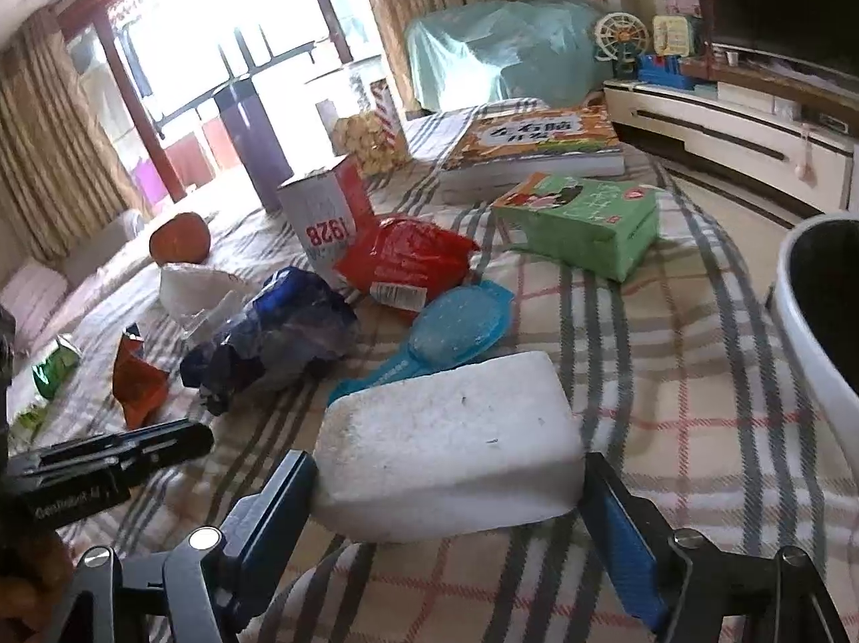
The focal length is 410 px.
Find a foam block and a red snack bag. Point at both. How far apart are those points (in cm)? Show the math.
Foam block: pixel (472, 447), depth ≈ 10.6 cm
Red snack bag: pixel (406, 261), depth ≈ 22.2 cm
Gap in the image plane ≈ 7.9 cm
Depth gap = 22.2 - 10.6 = 11.6 cm
Straight-line distance = √(gap in the image plane² + depth gap²) = √(7.9² + 11.6²) = 14.0 cm
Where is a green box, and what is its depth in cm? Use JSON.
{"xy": [594, 225], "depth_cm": 18.1}
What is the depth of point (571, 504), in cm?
10.6
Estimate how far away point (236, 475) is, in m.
0.187
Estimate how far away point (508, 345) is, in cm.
19.8
